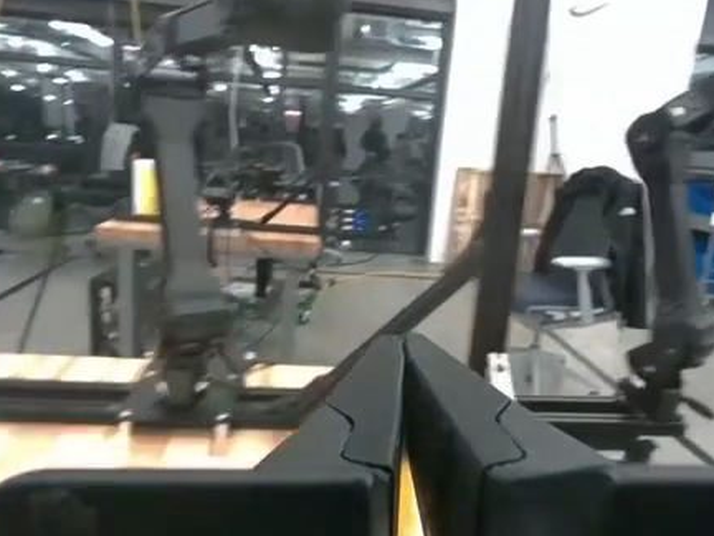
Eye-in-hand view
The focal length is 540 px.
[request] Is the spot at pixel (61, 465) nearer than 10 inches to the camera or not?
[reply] No
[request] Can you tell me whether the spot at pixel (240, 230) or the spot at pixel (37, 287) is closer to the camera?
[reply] the spot at pixel (240, 230)
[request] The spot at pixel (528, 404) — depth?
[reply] It's about 27.9 inches away.
